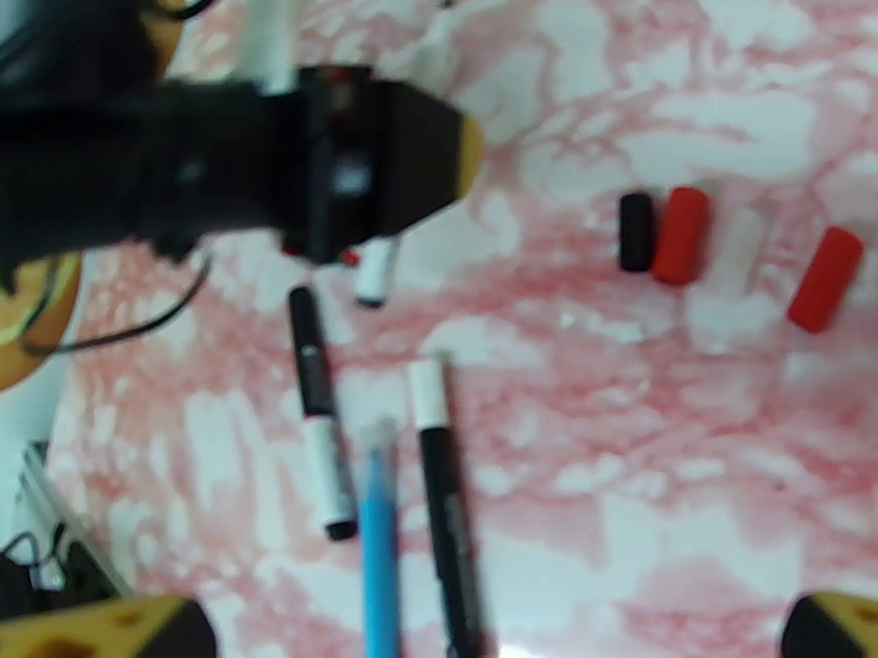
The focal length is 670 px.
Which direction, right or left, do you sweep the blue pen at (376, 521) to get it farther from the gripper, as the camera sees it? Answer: left
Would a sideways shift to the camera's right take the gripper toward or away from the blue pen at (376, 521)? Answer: away from
